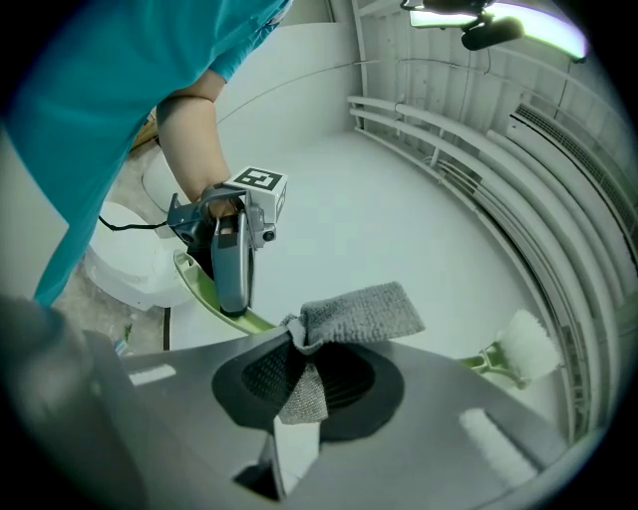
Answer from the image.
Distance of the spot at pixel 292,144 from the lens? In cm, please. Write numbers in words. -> One hundred eighty-one centimetres
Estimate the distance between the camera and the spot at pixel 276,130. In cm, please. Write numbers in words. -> One hundred sixty-one centimetres
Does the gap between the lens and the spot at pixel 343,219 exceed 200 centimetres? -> No
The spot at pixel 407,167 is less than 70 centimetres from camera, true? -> No
